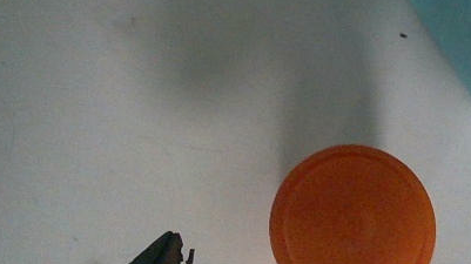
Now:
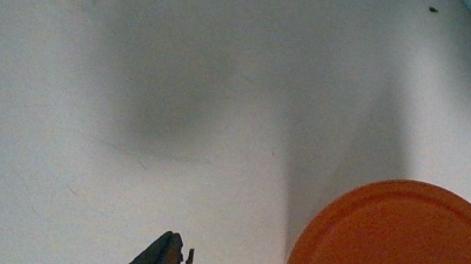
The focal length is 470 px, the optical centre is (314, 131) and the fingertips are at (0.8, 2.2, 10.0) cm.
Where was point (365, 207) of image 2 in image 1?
[330, 161]
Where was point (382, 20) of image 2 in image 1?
[363, 41]
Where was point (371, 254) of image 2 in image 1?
[333, 192]
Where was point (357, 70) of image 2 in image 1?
[342, 79]
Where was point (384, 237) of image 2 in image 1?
[343, 182]
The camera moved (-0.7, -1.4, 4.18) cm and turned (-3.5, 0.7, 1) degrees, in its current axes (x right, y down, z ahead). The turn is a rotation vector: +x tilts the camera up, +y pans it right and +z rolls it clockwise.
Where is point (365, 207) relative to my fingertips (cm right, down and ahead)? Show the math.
Match in image 1: (330, 161)
Lens distortion: small
With the camera's turn undone = (330, 161) rotated by (3.5, -0.7, -1) degrees = (324, 132)
Parallax in y = 132 - 207 = -75 px
Pixels from centre = 132 - 131 = 1 px
Depth = (focal length · move down - pixels from centre · move ahead) / parallax = (470 · (-1.4) - 1 · 4.18) / (-75) = (-658 - 4.18) / (-75) = -662.18 / (-75) = 8.8 cm
Right of the camera = (x - centre x) · depth / focal length = (365 - 314) · 8.8 / 470 = 1.0 cm
Down from the camera = (y - centre y) · depth / focal length = (207 - 131) · 8.8 / 470 = 1.4 cm
Offset = (right, down, depth) - fingertips = (1.0, 1.4, 8.8) - (0.8, 2.2, 10.0) = (0.2, -0.8, -1.2) cm
Would the fingertips close on that exact spot? maybe
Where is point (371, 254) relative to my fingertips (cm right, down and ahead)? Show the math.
Match in image 1: (333, 192)
Lens distortion: small
With the camera's turn undone = (333, 192) rotated by (3.5, -0.7, -1) degrees = (328, 163)
Parallax in y = 163 - 254 = -91 px
Pixels from centre = 163 - 131 = 32 px
Depth = (focal length · move down - pixels from centre · move ahead) / parallax = (470 · (-1.4) - 32 · 4.18) / (-91) = (-658 - 133.76) / (-91) = -791.76 / (-91) = 8.7 cm
Right of the camera = (x - centre x) · depth / focal length = (371 - 314) · 8.7 / 470 = 1.1 cm
Down from the camera = (y - centre y) · depth / focal length = (254 - 131) · 8.7 / 470 = 2.3 cm
Offset = (right, down, depth) - fingertips = (1.1, 2.3, 8.7) - (0.8, 2.2, 10.0) = (0.3, 0.1, -1.3) cm
Would the fingertips close on that exact spot? yes
